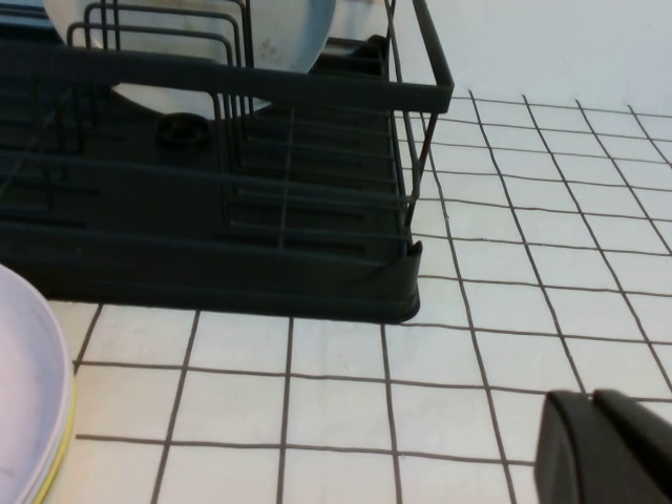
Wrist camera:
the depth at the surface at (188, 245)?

0.364 metres, roughly.

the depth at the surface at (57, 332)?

0.291 metres, roughly.

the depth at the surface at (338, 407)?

0.321 metres, roughly.

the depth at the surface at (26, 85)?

0.471 metres, roughly.

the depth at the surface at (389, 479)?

0.297 metres, roughly.

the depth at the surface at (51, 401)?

0.282 metres, roughly.

